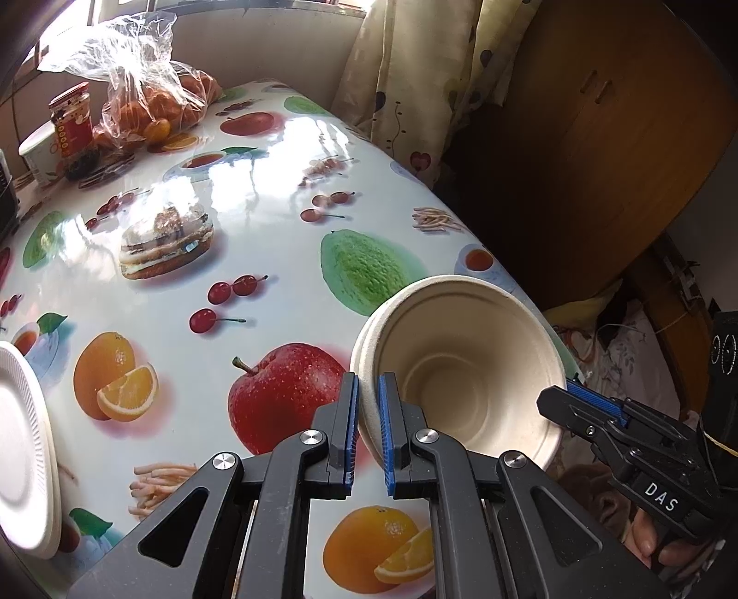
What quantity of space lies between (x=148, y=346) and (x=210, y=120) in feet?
1.225

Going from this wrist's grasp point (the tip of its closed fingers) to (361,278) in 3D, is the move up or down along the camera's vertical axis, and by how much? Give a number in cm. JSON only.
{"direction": "up", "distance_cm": 6.1}

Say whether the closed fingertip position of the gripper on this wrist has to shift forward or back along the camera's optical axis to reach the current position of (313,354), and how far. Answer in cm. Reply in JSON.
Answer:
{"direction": "forward", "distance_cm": 5.8}

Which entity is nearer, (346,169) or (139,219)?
(139,219)

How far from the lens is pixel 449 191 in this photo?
709 mm

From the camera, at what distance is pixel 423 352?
172 millimetres

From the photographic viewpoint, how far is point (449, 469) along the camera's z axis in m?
0.065

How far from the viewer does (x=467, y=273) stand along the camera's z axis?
26.3cm

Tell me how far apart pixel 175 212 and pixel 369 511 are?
11.60 inches

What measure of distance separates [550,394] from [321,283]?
0.588ft

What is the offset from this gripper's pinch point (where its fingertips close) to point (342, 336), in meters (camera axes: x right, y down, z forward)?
(-0.018, -0.016, 0.071)

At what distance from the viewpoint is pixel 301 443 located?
0.249ft

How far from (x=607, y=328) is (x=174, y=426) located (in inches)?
46.82

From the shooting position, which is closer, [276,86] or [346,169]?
[346,169]

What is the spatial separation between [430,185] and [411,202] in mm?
299

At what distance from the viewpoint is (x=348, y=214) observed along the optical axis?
0.266 m

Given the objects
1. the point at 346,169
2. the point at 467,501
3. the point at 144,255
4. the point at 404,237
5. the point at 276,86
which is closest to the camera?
the point at 467,501

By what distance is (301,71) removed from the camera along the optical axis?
1.610ft

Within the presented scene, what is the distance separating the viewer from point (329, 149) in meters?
0.317

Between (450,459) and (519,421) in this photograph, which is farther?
(519,421)

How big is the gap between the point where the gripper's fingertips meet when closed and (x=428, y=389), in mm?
64

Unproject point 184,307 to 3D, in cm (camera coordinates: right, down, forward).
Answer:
(-13.3, -0.2, 17.6)

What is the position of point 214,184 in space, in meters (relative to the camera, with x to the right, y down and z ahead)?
(-0.161, -0.132, 0.246)

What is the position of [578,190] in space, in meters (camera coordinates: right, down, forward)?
(0.620, -0.348, 0.607)

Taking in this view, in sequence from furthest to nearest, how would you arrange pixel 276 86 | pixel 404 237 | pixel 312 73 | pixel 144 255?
pixel 312 73
pixel 276 86
pixel 404 237
pixel 144 255

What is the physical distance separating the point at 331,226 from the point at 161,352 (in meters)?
0.180

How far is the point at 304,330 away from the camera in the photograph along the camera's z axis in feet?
0.643
